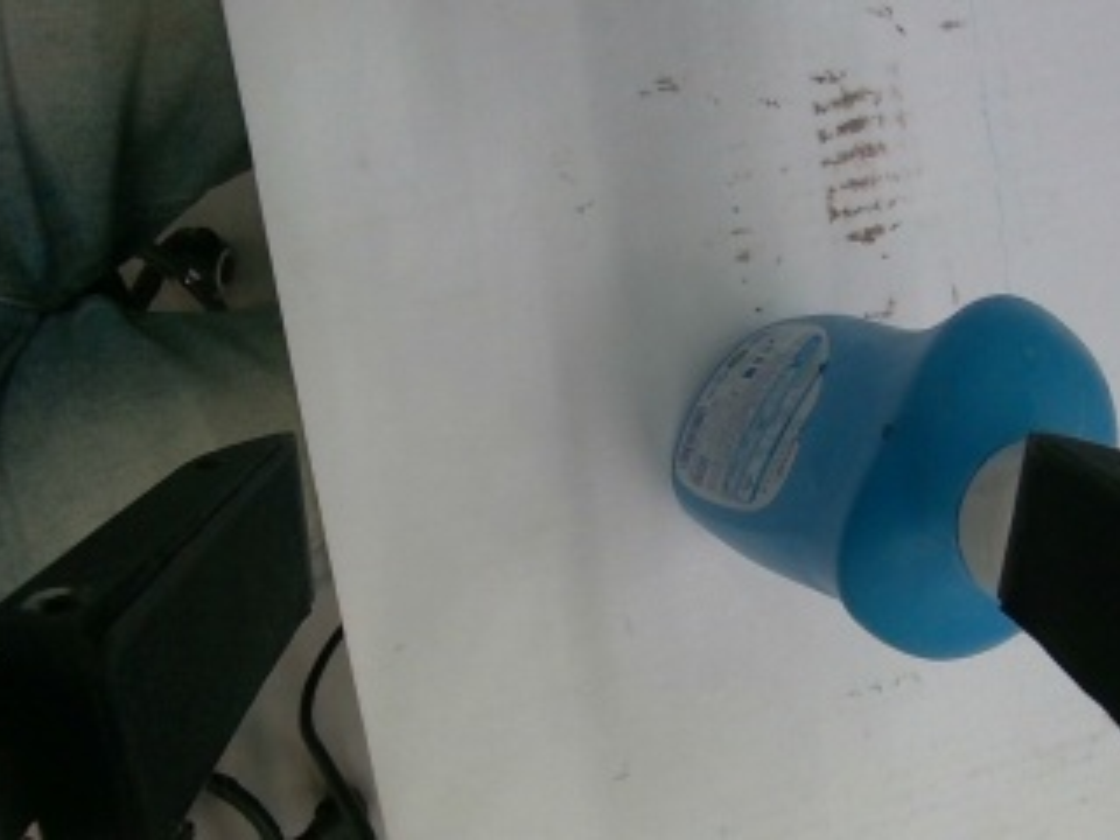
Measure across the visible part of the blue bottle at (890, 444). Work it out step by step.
Real span ≈ 7.3 cm
Opposite edges: (815, 590), (960, 311)
Apparent span = sqrt((960 - 815)^2 + (590 - 311)^2) = 314 px
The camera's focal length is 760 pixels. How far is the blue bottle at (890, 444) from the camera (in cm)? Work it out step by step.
Depth = focal length * real span / apparent span = 760 * 7.3 / 314 = 17.7 cm
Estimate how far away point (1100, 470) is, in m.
0.083
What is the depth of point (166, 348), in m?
0.418
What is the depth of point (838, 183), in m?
0.315
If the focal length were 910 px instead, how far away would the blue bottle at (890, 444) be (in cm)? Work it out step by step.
Depth = focal length * real span / apparent span = 910 * 7.3 / 314 = 21.2 cm
